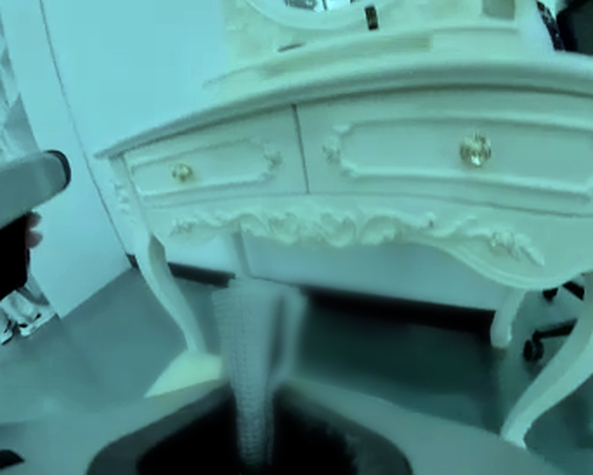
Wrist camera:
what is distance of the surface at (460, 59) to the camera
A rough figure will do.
Approx. 21 cm
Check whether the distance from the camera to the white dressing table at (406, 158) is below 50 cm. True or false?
True
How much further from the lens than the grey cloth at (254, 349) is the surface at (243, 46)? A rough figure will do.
Approx. 54 cm
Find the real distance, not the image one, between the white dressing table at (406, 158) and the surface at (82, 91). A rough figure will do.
Approx. 154 cm
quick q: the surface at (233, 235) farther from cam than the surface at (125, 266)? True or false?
False
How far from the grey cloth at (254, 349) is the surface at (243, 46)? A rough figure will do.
Approx. 81 cm
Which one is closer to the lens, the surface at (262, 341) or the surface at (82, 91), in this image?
The surface at (262, 341)
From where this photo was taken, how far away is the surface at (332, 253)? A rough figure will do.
Approx. 91 cm
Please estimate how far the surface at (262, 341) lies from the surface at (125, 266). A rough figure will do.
Approx. 179 cm
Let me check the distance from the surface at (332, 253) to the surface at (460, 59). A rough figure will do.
Approx. 74 cm
